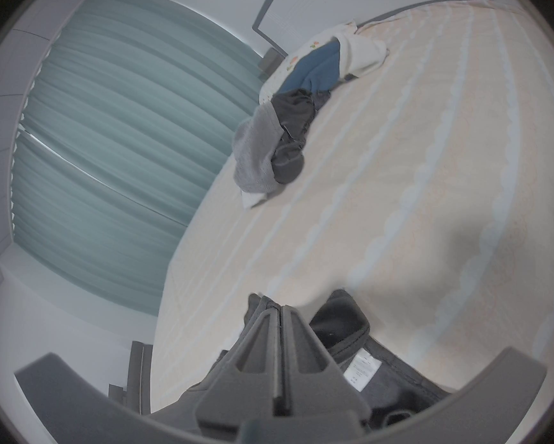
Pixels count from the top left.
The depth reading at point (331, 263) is 6.5 inches.
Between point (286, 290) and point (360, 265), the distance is 3.7 inches.
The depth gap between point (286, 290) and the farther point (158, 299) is 62.2 inches.
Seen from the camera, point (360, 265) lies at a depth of 5.6 inches.
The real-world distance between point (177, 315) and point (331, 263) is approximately 24.8 inches.
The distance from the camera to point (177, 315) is 20.1 inches.
